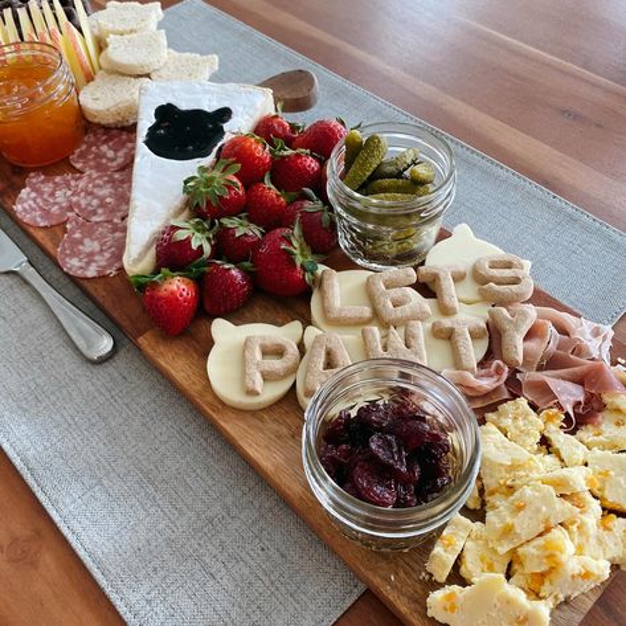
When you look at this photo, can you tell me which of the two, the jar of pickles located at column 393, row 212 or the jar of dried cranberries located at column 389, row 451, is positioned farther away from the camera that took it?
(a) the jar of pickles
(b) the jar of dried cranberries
(a) the jar of pickles
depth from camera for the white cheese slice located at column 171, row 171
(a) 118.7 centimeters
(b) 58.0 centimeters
(b) 58.0 centimeters
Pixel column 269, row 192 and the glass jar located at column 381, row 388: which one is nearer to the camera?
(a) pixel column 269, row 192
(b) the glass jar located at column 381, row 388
(b) the glass jar located at column 381, row 388
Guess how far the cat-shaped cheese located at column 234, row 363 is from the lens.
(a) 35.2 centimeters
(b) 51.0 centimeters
(b) 51.0 centimeters
